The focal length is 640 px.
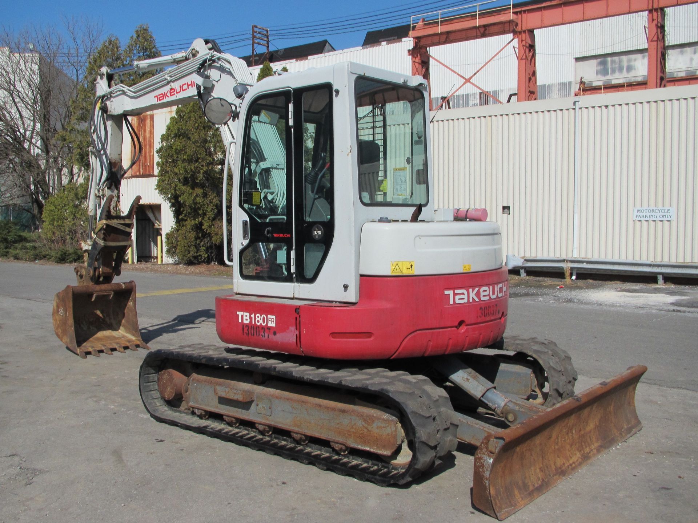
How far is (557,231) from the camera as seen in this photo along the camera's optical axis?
1747cm

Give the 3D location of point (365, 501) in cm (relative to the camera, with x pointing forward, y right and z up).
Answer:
(426, 11, -160)

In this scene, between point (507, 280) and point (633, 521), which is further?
point (507, 280)

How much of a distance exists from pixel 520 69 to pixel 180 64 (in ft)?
53.3

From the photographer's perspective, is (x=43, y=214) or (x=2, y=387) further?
(x=43, y=214)

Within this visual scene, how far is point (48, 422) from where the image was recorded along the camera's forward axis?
19.4 ft

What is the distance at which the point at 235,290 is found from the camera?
558 centimetres

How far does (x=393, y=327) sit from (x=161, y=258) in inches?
888

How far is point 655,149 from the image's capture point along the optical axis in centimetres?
1600

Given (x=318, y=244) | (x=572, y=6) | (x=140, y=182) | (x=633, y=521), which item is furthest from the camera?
(x=140, y=182)

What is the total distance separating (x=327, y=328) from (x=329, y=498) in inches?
45.6

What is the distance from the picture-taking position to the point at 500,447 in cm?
389

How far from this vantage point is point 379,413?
172 inches

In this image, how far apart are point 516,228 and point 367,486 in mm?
14698

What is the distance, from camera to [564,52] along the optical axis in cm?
3384

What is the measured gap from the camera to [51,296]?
14.7 metres

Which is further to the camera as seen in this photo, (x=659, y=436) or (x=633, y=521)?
(x=659, y=436)

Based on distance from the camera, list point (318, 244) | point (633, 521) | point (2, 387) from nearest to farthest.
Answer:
1. point (633, 521)
2. point (318, 244)
3. point (2, 387)

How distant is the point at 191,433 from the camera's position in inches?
223

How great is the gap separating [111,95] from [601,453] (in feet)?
23.7

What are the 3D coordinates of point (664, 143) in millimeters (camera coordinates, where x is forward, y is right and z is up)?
(15867, 7803, 2924)

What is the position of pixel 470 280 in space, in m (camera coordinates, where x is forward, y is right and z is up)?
(4.89, 0.92, -0.15)

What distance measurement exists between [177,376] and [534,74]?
1914cm
